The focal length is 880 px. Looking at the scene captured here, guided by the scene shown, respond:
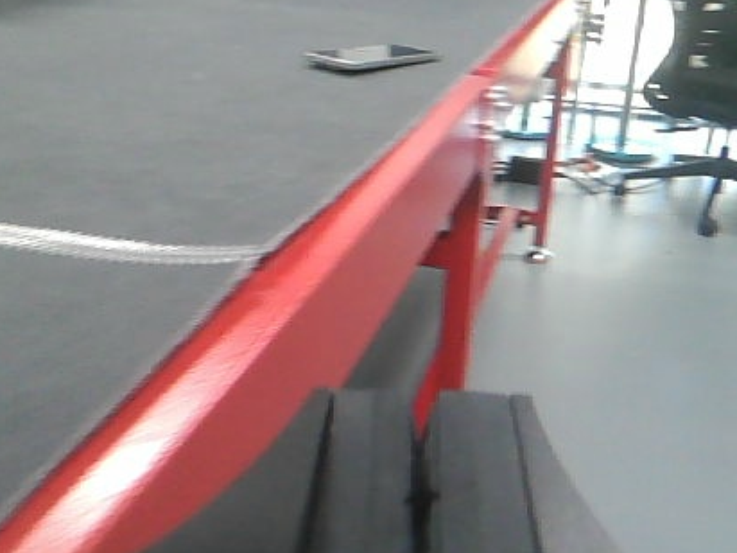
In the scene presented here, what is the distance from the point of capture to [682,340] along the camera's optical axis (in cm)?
211.0

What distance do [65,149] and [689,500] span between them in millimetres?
1273

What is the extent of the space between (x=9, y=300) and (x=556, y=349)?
5.637 ft

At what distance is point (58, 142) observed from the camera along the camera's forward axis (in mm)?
701

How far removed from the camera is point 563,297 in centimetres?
231.1

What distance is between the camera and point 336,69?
0.994 metres

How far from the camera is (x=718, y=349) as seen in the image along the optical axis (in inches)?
81.33

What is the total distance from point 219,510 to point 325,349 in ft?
1.366

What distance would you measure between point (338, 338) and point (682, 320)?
186.0 centimetres

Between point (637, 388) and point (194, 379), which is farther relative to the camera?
point (637, 388)

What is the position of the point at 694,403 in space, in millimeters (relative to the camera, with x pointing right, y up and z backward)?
(687, -266, -1848)

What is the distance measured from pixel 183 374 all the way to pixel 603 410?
1.546m

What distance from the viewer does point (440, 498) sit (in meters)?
0.094

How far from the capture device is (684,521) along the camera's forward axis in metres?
1.499

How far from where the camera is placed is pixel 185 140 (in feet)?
2.415

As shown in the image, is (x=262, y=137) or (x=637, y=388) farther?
(x=637, y=388)

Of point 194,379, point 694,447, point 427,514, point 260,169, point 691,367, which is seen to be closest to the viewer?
point 427,514

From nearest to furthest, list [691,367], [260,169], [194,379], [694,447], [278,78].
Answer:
[194,379], [260,169], [278,78], [694,447], [691,367]

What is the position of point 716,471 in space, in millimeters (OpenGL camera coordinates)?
(645, -361, -1632)

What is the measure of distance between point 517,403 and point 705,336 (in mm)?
2165

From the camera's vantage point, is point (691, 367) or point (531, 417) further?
point (691, 367)

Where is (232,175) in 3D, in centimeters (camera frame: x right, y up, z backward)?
(-10.2, 7.7, -67.1)

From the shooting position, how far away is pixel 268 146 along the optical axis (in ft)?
2.485
